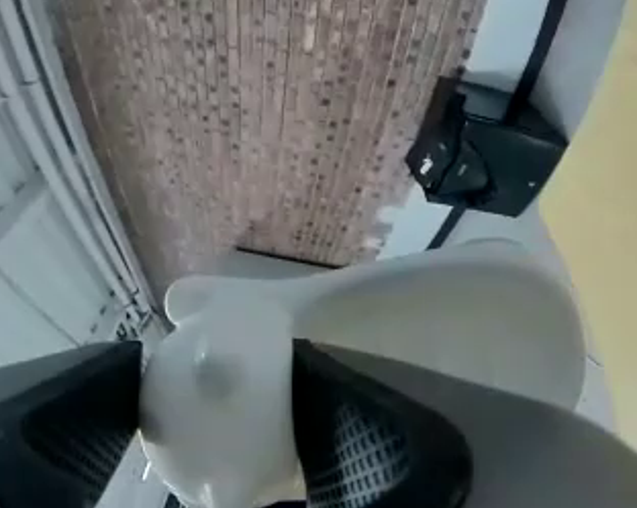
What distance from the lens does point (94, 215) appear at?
193.6cm

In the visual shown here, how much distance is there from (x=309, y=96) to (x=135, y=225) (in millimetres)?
1948

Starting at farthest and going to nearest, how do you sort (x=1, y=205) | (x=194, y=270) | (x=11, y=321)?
(x=194, y=270)
(x=11, y=321)
(x=1, y=205)

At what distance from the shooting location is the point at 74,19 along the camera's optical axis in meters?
0.983

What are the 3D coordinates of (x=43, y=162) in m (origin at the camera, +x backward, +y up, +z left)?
(-1.282, 0.499, 1.589)

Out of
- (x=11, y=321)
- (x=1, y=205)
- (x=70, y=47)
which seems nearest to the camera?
(x=70, y=47)

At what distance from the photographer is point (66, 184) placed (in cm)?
155.0

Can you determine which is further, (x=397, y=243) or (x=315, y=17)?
(x=397, y=243)

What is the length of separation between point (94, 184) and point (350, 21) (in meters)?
2.031

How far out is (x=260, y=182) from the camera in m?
1.945

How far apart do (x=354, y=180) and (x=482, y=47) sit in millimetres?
989

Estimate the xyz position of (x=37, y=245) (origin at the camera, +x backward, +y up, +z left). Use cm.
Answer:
(-175.8, -3.0, 212.7)

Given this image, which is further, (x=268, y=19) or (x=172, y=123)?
(x=172, y=123)

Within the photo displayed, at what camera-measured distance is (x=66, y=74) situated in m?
1.236

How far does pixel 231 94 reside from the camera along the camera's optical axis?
56.76 inches

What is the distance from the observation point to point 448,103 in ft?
3.818

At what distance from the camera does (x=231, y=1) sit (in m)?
1.051

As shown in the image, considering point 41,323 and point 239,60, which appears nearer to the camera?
point 239,60

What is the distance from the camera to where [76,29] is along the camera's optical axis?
1.032m

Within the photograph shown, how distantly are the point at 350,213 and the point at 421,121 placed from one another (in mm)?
771

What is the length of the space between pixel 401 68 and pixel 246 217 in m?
1.422

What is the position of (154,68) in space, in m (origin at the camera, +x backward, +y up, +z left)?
(-1.285, 0.989, 0.829)

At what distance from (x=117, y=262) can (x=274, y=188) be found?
5.594 feet
